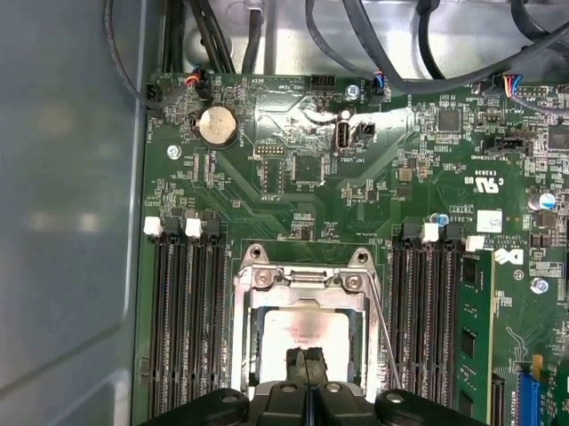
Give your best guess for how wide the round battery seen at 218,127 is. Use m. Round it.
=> 0.02 m
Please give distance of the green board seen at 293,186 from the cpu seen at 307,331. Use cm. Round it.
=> 7 cm
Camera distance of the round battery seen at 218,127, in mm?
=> 184 mm
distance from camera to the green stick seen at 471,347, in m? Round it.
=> 0.16 m
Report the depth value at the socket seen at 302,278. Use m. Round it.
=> 0.18 m
